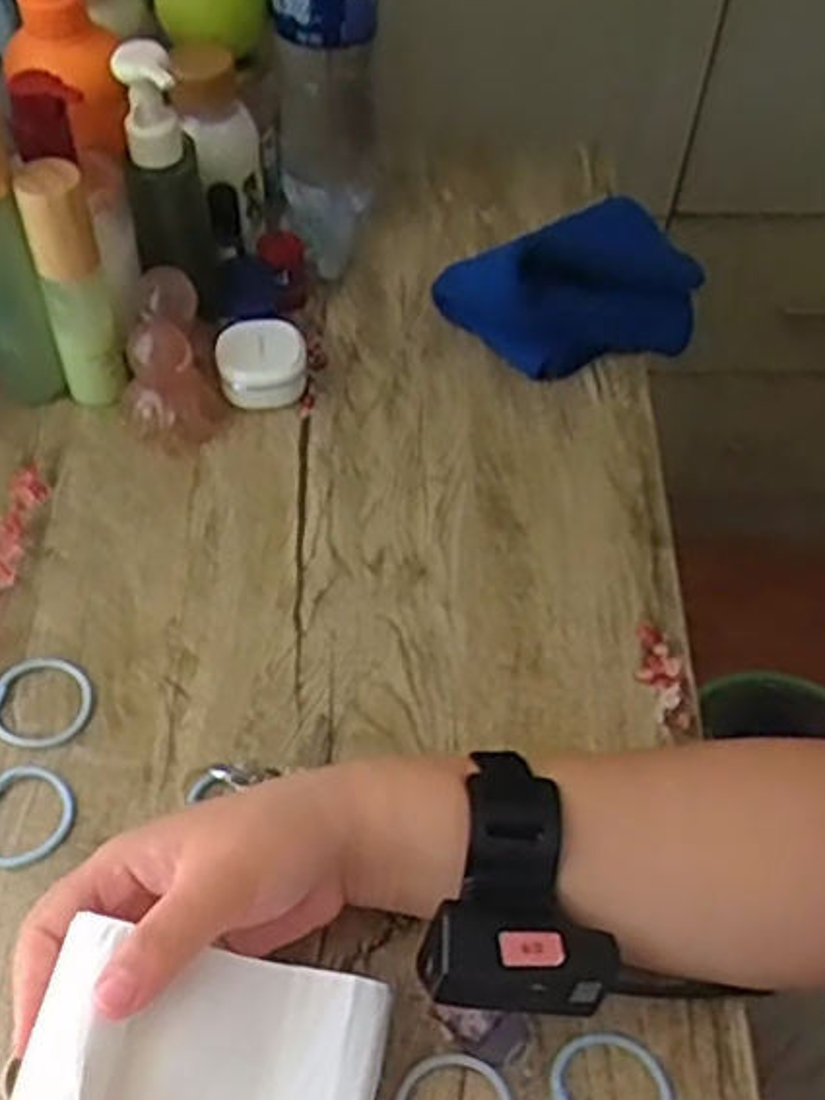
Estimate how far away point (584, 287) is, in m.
0.618
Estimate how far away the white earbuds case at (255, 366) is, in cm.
64.4
